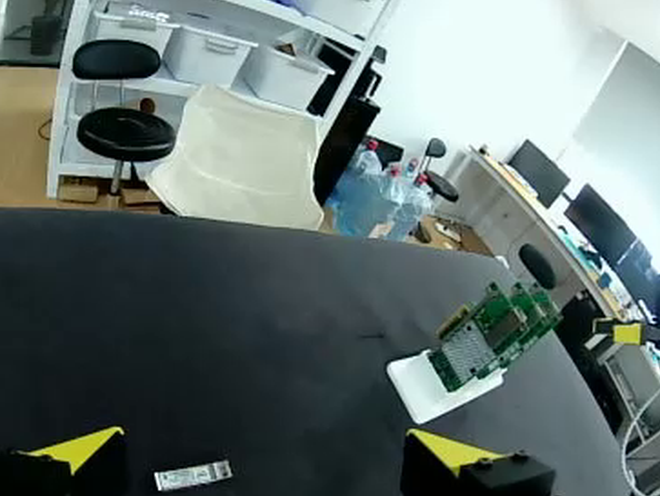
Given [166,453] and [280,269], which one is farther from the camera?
[280,269]

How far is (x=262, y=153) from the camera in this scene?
1.321 metres

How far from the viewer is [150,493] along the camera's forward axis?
19.4 centimetres

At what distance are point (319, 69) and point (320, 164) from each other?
2.362 feet

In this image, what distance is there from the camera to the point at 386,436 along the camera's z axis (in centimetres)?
34.2

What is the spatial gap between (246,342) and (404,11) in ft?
7.662

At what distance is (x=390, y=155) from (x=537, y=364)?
89.70 inches

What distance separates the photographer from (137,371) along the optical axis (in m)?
0.258

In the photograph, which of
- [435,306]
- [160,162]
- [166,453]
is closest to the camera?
[166,453]

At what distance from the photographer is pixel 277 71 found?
1411 mm

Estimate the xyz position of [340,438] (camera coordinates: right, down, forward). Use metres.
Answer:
(0.014, 0.169, 0.313)

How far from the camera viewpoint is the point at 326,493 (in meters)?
0.264

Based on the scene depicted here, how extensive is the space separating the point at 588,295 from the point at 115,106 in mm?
2929

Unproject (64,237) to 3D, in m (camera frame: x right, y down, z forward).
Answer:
(-0.258, -0.018, 0.311)

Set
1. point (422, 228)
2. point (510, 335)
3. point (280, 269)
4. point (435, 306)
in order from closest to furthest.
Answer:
point (510, 335) → point (280, 269) → point (435, 306) → point (422, 228)

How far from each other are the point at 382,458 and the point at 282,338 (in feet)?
0.508

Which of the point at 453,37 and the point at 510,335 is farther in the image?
the point at 453,37

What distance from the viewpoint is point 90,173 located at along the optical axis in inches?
54.33

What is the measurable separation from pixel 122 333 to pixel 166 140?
90.5 centimetres

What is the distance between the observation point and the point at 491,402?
478mm

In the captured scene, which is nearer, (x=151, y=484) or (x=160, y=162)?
(x=151, y=484)

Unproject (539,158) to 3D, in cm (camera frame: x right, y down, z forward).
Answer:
(195.6, -86.1, 311.1)

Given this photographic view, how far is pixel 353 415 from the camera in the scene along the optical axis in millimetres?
342
